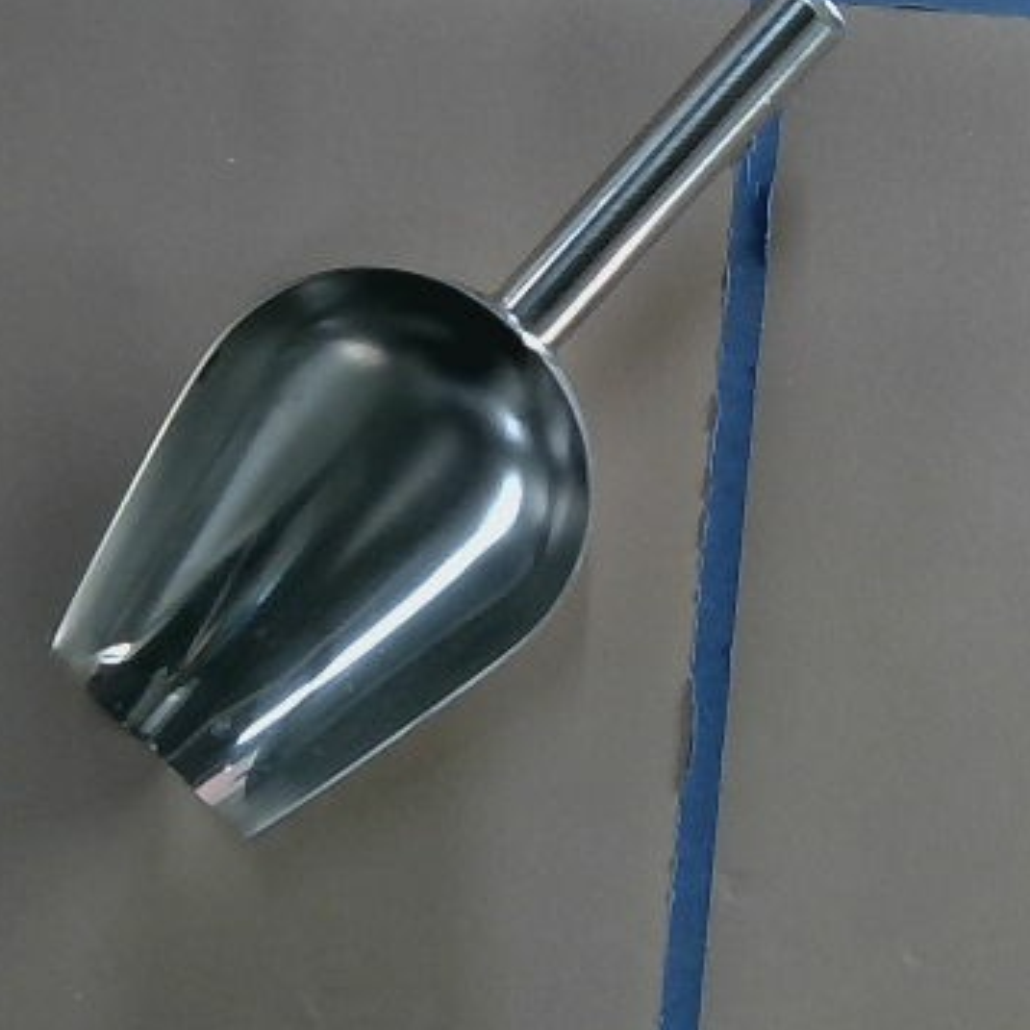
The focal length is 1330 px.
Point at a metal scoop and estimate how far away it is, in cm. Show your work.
Position in the image: (353, 517)
Edge pixels: (133, 728), (841, 20)
Size in the image = √((841 - 133)² + (728 - 20)²) = 1001 px
True size ≈ 23.4 cm
Depth = focal length · true size / size in the image = 1330 · 23.4 / 1001 = 31.1 cm
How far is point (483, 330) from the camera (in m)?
0.296
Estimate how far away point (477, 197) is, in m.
0.338
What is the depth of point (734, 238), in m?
0.335
